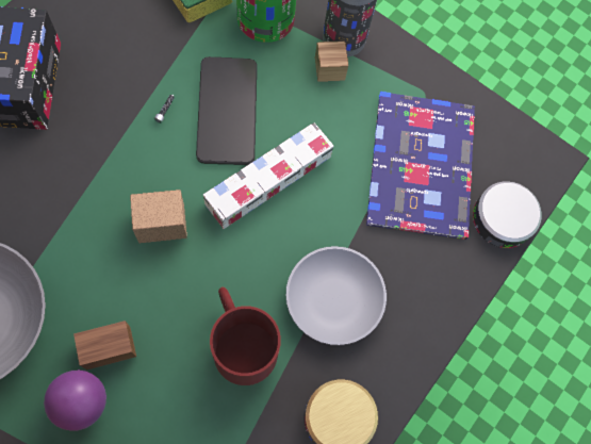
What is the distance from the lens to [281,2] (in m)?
0.931

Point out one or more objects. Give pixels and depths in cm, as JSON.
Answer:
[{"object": "bowl", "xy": [335, 295], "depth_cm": 88.8}, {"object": "can", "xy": [341, 417], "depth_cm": 80.6}]

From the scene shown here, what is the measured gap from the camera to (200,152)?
939 millimetres

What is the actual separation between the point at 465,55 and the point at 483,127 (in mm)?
853

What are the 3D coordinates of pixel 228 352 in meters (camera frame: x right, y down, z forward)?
(-0.082, 0.160, 0.855)

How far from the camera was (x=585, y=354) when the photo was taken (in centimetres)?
153.0

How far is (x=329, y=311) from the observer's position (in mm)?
880

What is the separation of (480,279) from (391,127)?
241 mm

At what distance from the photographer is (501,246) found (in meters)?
0.920

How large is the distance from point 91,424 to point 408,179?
500 millimetres

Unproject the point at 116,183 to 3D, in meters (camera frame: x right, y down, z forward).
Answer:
(-0.233, -0.050, 0.925)

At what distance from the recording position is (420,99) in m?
0.987

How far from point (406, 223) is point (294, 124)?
20.7 centimetres

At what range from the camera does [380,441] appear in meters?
0.834

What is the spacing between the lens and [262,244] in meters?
0.909
